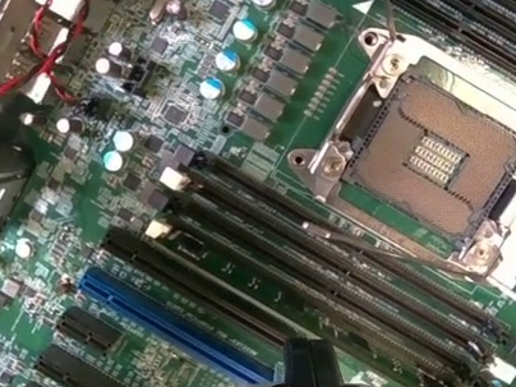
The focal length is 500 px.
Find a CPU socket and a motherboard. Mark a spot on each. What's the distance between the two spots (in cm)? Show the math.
CPU socket: at (434, 137), depth ≈ 20.1 cm
Motherboard: at (437, 194), depth ≈ 20.4 cm
Difference in the image plane ≈ 2.3 cm
Depth difference = 20.4 - 20.1 = 0.3 cm
Total distance = sqrt(difference in the image plane^2 + depth difference^2) = sqrt(2.3^2 + 0.3^2) = 2.3 cm
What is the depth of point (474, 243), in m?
0.203
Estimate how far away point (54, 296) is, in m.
0.219
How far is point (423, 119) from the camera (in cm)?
20.2
